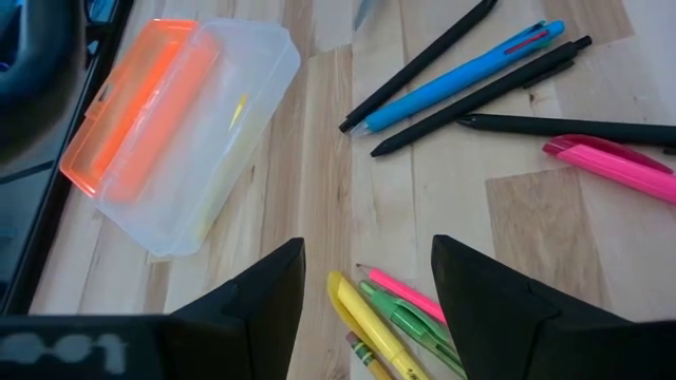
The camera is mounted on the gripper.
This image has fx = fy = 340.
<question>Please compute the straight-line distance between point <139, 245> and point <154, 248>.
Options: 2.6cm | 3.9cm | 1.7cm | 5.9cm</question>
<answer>5.9cm</answer>
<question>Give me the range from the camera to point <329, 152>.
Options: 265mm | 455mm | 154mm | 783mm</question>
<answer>265mm</answer>
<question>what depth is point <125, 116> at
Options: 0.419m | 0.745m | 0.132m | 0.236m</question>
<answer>0.419m</answer>
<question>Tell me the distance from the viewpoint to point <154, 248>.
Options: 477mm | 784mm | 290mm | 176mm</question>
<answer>290mm</answer>
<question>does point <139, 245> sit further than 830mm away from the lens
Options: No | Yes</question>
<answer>No</answer>
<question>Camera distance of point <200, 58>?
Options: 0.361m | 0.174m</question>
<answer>0.361m</answer>
